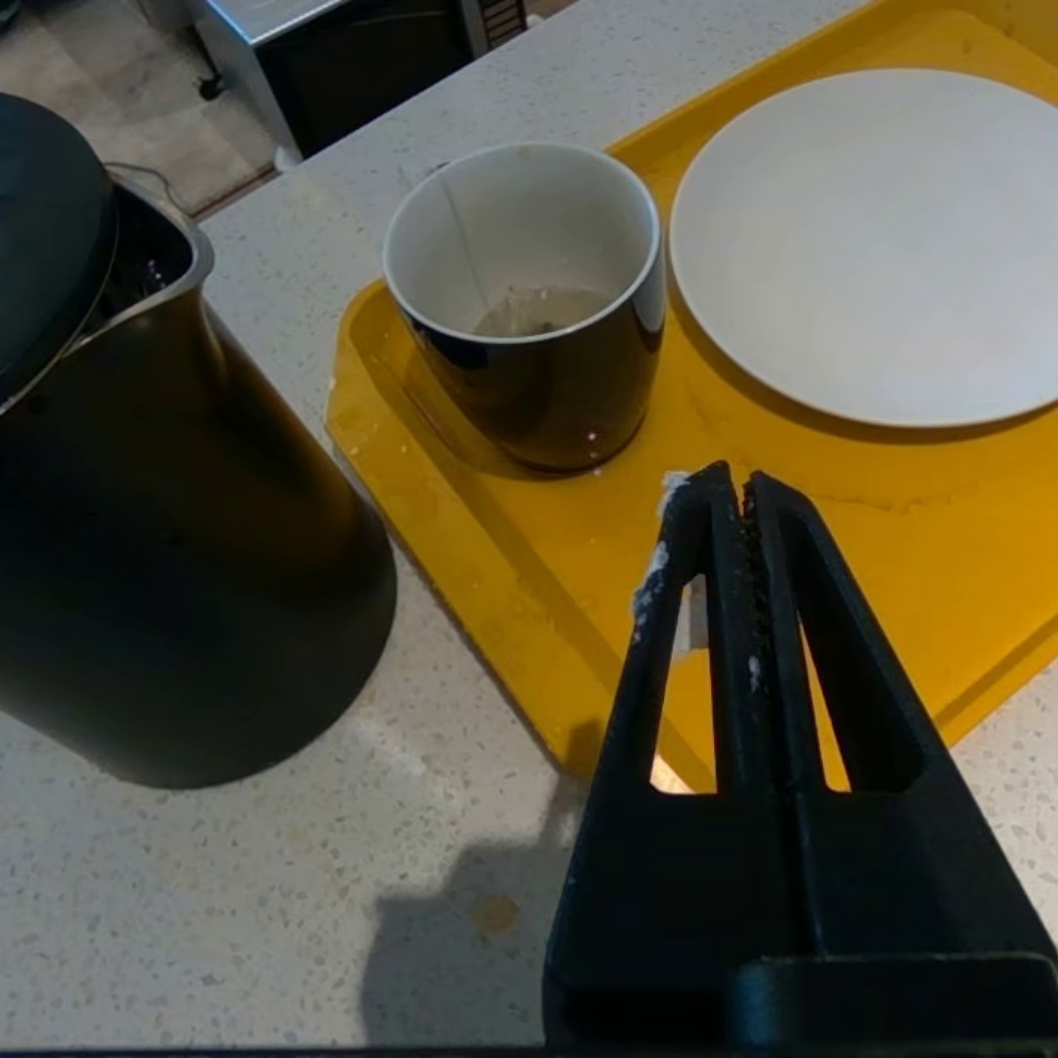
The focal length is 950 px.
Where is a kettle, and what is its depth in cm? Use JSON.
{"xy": [3, 443], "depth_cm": 19.3}
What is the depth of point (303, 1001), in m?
0.29
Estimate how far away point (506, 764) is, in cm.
31.8
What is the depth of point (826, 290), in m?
0.40
